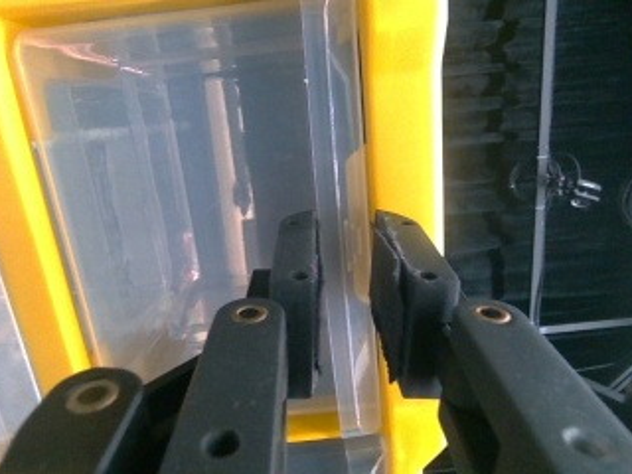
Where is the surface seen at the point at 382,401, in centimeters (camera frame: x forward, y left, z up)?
(10.4, -1.6, -4.0)

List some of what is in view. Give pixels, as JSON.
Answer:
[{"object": "drawer", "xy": [188, 198]}]

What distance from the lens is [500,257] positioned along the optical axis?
2.15 meters

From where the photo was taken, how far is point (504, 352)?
6.1 cm

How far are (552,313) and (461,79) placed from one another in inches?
50.48

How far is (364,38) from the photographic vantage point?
83 mm

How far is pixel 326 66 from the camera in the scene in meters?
0.09

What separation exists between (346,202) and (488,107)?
215.2 centimetres

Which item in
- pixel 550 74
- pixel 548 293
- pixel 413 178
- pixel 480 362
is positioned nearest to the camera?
pixel 480 362

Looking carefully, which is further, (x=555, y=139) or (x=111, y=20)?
(x=555, y=139)

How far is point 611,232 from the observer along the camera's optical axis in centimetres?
211.8

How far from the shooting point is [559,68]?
1950 mm

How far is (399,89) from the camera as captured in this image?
0.277ft

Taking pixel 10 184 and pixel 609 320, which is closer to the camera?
pixel 10 184

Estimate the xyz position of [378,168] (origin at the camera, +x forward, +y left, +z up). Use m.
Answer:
(0.090, -0.013, 0.014)

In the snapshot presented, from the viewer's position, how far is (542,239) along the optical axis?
2.12 meters

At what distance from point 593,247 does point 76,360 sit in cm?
249.8

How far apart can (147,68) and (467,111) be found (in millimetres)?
2121
